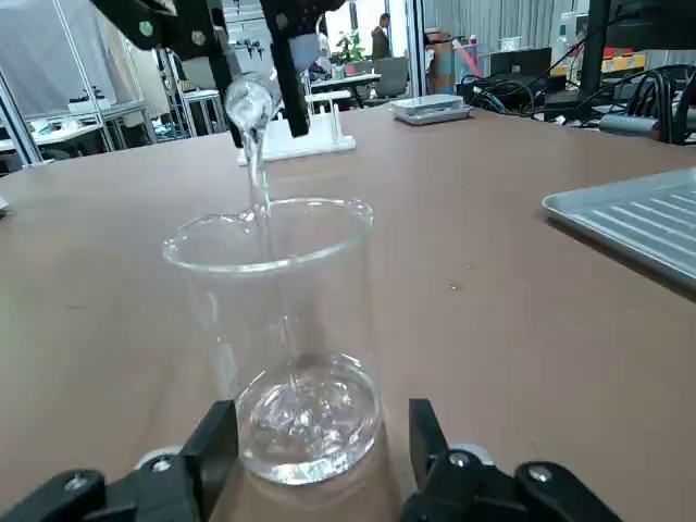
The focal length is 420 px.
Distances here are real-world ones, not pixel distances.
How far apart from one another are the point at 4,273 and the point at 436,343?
0.45 metres

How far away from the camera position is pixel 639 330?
0.741 feet

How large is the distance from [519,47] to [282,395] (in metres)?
1.33

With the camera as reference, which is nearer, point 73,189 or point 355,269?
point 355,269

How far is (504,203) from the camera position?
42.7cm

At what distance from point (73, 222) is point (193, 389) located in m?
0.47

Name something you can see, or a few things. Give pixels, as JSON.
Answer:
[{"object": "beaker", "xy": [276, 338]}]

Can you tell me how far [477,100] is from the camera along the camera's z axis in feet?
3.43

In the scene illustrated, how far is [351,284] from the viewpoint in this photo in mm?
163

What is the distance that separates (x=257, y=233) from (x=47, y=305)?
0.961 ft

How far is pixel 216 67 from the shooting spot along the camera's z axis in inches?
8.80

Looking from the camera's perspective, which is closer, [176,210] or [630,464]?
[630,464]

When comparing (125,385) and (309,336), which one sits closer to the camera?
(309,336)

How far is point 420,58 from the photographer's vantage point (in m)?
1.31

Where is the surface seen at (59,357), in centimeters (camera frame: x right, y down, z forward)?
(-19.2, 6.2, 27.6)

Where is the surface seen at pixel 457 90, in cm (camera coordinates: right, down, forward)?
(29.8, -47.6, 116.0)

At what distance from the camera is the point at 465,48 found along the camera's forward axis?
120.7 centimetres

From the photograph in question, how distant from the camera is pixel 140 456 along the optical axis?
19.2 cm
